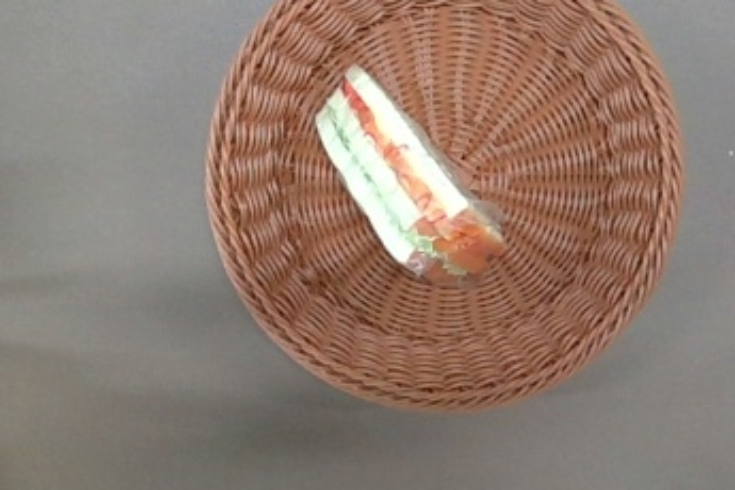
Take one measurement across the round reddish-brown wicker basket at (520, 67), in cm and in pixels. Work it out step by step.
True size ≈ 29.0 cm
Edges: (207, 169), (680, 169)
Size in the image = 680 - 207 = 473 px
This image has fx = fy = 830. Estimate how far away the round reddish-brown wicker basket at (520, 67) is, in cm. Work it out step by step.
Distance = focal length · true size / size in the image = 830 · 29.0 / 473 = 50.9 cm
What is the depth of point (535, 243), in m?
0.56
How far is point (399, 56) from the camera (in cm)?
53.2
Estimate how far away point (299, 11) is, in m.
0.49
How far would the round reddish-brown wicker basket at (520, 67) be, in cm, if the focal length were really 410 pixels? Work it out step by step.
Distance = focal length · true size / size in the image = 410 · 29.0 / 473 = 25.1 cm
